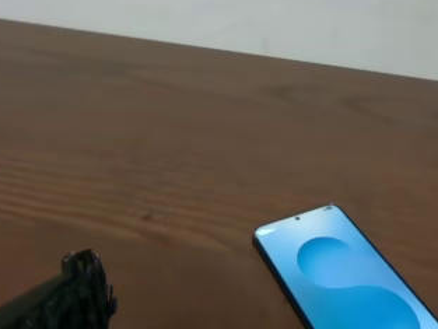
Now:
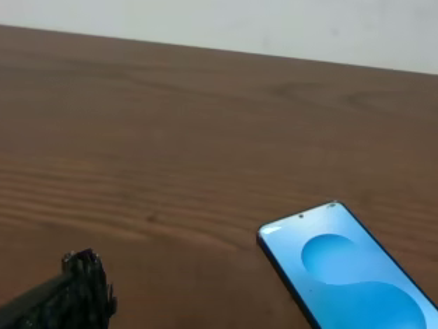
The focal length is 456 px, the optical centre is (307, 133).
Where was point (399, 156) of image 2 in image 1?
[396, 160]
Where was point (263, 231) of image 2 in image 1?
[259, 233]
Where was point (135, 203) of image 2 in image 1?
[131, 202]
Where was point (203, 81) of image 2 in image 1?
[202, 81]
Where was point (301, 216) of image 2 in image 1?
[297, 218]
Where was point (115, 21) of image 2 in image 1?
[115, 19]
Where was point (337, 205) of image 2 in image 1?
[334, 208]
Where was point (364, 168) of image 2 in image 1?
[361, 172]
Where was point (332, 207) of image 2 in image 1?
[328, 210]
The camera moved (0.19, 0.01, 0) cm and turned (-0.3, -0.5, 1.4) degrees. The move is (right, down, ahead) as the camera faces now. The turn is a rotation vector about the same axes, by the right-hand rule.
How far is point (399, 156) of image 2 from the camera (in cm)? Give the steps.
Same point in image 1: (396, 160)
Lens distortion: small
With the camera's turn undone = (396, 160) rotated by (0.3, 0.5, -1.4) degrees = (401, 155)
Parallax in x = 401 - 399 = 2 px, too small to triangulate
Depth by eye ~ 44.5 cm
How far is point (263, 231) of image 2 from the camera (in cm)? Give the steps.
Same point in image 1: (259, 233)
Lens distortion: small
With the camera's turn undone = (259, 233) rotated by (0.3, 0.5, -1.4) degrees = (265, 232)
Parallax in x = 265 - 263 = 2 px, too small to triangulate
Depth by eye ~ 33.0 cm
